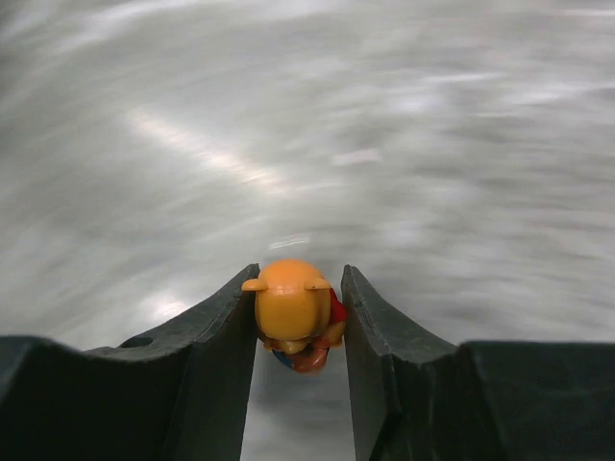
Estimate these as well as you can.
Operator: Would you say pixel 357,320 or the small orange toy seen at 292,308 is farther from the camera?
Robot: small orange toy seen at 292,308
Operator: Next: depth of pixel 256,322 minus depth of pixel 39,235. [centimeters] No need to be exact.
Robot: -3
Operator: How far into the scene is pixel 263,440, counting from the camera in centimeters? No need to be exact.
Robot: 16
